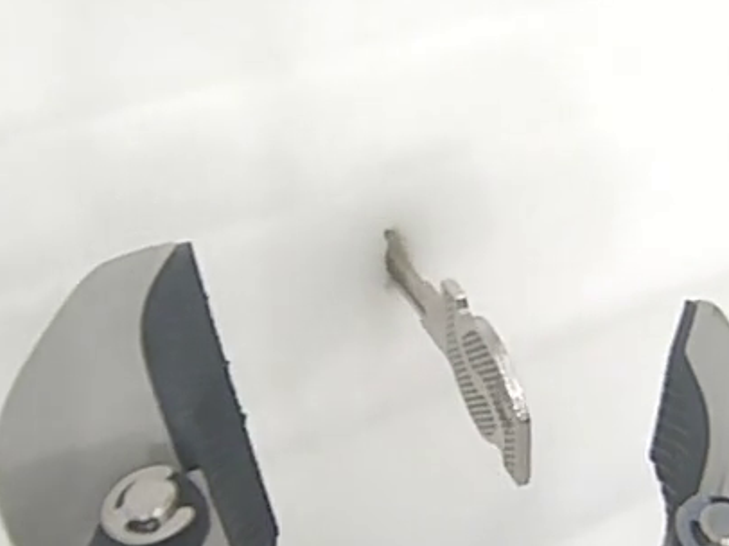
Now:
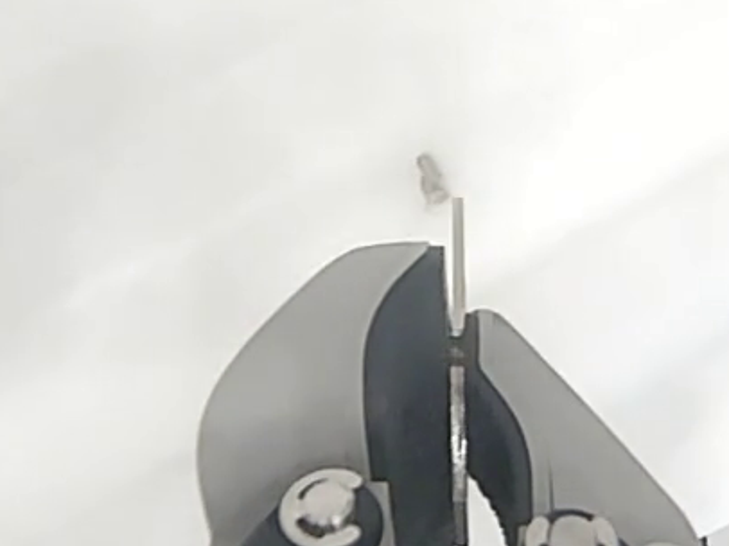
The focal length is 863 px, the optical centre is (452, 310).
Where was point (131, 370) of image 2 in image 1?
out of view
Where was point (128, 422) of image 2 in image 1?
out of view
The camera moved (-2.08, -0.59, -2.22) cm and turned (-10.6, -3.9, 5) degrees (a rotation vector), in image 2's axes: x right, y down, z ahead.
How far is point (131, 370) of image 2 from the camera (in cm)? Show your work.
Same point in image 1: out of view, so can't triangulate
Estimated depth ≈ 16.2 cm
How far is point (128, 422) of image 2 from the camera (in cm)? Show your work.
Same point in image 1: out of view, so can't triangulate
Estimated depth ≈ 16.7 cm
